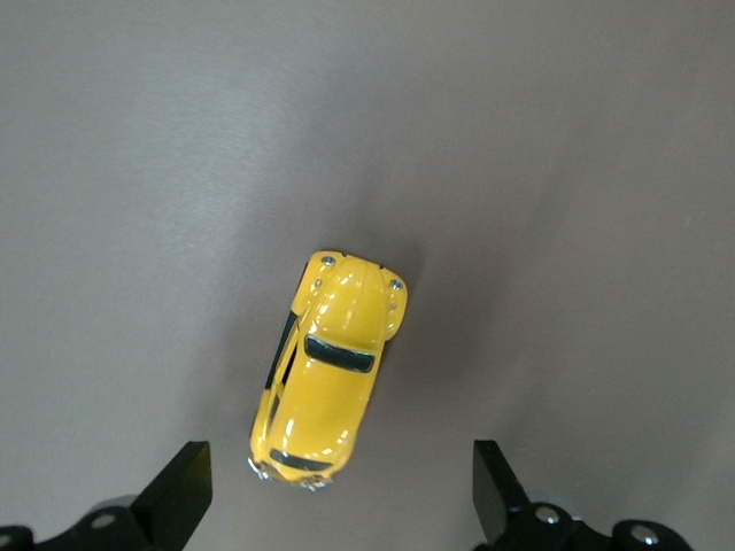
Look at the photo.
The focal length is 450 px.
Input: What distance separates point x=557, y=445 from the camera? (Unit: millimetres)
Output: Point x=557, y=445 sits about 238 millimetres away.
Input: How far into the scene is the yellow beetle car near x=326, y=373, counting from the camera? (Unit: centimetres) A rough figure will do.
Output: Its depth is about 18 centimetres.
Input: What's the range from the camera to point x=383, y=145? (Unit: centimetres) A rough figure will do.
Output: About 20 centimetres from the camera.
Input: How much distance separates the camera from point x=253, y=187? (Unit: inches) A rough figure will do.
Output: About 8 inches.
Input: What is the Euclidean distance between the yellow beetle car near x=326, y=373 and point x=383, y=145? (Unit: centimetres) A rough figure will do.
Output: Somewhere around 10 centimetres.
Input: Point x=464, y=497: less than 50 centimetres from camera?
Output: yes
